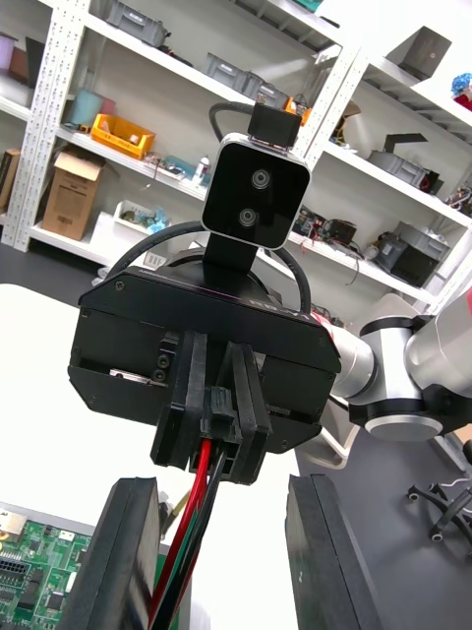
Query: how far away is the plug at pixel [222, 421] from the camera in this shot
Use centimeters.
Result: 11 centimetres
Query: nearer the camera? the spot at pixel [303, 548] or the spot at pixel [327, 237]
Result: the spot at pixel [303, 548]
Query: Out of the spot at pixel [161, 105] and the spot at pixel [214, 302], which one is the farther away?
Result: the spot at pixel [161, 105]
